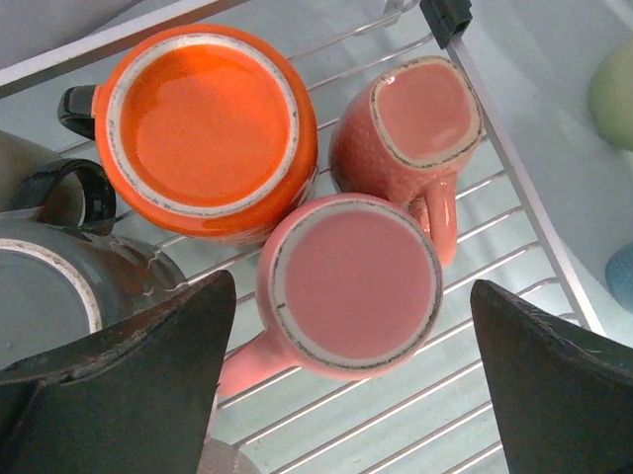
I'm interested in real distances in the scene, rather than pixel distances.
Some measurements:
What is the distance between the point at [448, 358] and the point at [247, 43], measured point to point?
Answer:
Best guess: 229 mm.
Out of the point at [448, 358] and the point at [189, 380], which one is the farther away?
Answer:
It would be the point at [448, 358].
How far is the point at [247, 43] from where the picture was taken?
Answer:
The point at [247, 43] sits about 164 mm away.
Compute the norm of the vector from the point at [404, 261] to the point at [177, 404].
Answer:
Looks like 79 mm.
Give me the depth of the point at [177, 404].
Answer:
Roughly 106 mm.
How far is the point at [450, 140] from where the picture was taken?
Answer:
I'd say 161 mm.
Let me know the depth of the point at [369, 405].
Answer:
Depth: 280 mm.
